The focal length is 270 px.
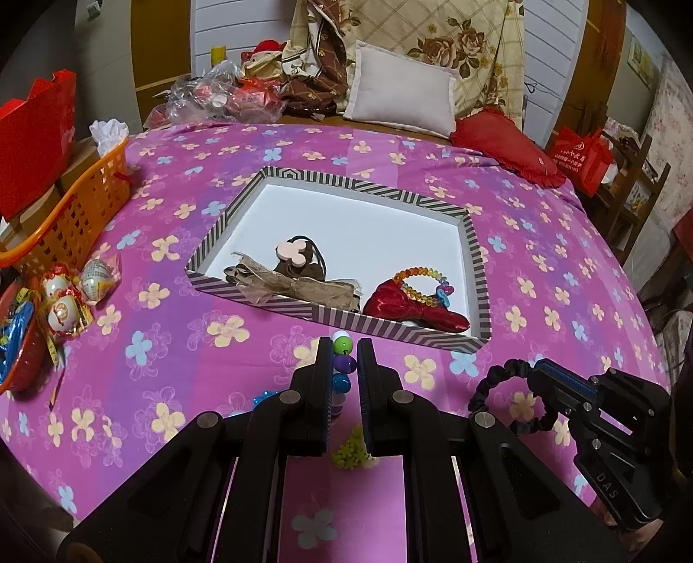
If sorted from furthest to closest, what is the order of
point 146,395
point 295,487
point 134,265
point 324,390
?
1. point 134,265
2. point 146,395
3. point 295,487
4. point 324,390

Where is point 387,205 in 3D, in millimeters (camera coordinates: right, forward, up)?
(70, 402, 123)

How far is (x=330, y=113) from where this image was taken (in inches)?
30.88

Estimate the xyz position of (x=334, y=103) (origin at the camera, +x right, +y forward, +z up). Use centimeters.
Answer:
(-2.9, 76.4, 61.5)

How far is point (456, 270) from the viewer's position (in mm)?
342

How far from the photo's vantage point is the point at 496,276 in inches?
13.67

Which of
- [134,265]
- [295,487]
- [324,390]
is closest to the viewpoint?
[324,390]

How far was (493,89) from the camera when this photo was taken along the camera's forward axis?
2.424ft

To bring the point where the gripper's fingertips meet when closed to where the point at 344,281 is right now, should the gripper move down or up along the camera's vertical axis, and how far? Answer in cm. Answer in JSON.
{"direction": "up", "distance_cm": 3.7}

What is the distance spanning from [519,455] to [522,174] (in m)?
0.849

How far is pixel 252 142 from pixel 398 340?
538 mm

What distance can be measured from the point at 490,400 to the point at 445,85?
3.578ft

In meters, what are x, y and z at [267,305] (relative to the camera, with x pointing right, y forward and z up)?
(-0.076, 0.262, -0.022)

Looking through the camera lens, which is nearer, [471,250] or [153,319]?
[153,319]

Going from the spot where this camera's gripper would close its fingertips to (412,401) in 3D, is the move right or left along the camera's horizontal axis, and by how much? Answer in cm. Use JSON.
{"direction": "right", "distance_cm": 2.2}

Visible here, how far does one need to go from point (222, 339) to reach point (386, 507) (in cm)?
22.4

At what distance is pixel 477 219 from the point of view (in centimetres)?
43.3

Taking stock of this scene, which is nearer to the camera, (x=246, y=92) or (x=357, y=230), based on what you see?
(x=357, y=230)

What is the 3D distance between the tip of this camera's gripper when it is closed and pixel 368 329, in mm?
133

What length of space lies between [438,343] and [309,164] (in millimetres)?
405

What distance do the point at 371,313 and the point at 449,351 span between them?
0.097 meters

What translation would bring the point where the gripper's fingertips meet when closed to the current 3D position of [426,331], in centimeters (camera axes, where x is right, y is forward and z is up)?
(7.9, 10.9, -1.0)

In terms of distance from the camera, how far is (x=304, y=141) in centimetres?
54.9

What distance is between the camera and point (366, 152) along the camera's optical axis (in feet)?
1.760

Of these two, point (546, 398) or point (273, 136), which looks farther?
point (273, 136)

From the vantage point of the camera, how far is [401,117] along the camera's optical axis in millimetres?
771

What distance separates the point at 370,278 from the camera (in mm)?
315
